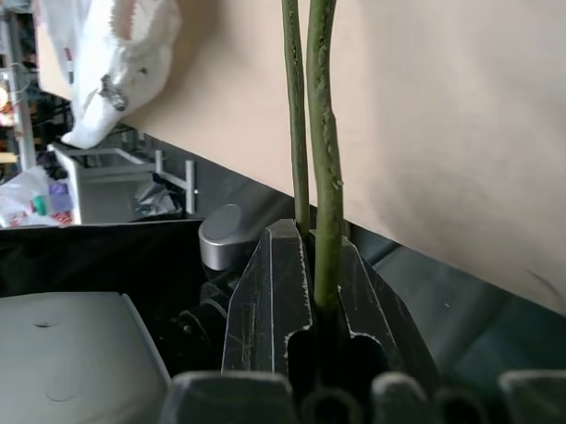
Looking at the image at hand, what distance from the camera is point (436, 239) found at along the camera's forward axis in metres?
0.116

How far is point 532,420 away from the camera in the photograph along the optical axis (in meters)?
0.046

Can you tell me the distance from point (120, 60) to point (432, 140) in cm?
15.5

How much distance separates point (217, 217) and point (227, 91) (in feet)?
0.958

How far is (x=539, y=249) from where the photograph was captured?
0.098 m

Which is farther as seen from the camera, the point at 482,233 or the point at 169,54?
the point at 169,54

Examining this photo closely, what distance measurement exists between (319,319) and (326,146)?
29 millimetres

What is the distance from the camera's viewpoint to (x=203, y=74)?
0.578 feet

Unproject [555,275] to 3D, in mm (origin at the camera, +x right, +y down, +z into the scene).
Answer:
(73, 17, 99)

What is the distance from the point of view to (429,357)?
5.7cm

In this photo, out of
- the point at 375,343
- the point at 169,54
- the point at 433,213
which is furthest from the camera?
the point at 169,54

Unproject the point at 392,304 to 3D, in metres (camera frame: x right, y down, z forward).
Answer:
(0.019, 0.016, 0.063)

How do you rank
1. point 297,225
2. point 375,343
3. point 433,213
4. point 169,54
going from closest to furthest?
point 375,343 → point 297,225 → point 433,213 → point 169,54

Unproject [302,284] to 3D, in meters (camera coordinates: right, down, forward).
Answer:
(0.003, 0.013, 0.063)

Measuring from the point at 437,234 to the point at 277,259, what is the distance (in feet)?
0.221

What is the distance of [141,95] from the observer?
20.5 centimetres

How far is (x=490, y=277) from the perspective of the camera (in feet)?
0.357

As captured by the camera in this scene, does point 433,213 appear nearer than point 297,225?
No

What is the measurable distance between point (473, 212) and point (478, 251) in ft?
0.042

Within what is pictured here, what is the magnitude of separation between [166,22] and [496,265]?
174mm

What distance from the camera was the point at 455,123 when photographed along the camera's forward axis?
0.101 m

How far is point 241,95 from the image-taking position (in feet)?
0.538
